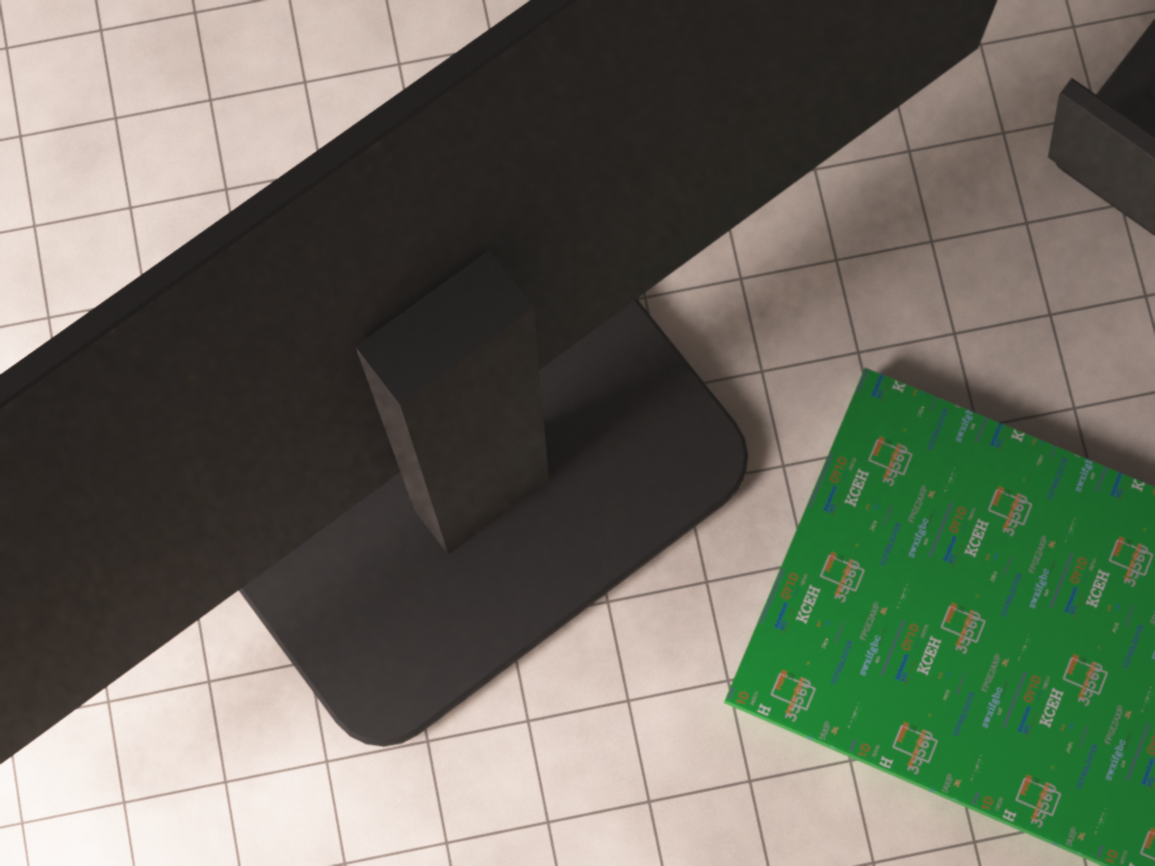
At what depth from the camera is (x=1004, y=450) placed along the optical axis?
1.052m

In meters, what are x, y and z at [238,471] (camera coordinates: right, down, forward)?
(-0.117, 0.013, 0.824)

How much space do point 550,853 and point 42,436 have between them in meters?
0.421

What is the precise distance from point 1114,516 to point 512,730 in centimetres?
28.0

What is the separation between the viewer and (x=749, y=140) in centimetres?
90.1

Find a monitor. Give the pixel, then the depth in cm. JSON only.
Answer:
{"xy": [428, 361], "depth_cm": 78.5}

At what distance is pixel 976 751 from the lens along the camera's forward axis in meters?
1.021

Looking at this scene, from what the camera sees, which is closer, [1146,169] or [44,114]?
[1146,169]

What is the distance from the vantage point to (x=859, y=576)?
1039 millimetres

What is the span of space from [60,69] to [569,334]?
303mm

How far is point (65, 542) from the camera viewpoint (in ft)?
2.507

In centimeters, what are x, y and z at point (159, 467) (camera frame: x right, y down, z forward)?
(-13.4, 1.1, 76.2)

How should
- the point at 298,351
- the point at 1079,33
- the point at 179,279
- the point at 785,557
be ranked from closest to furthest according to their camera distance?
the point at 179,279 → the point at 298,351 → the point at 785,557 → the point at 1079,33

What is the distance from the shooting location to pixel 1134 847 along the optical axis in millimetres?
1012

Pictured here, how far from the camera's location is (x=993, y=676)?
3.375ft

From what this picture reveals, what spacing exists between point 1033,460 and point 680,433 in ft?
0.511

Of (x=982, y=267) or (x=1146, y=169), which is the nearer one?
(x=1146, y=169)

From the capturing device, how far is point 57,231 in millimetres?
1090
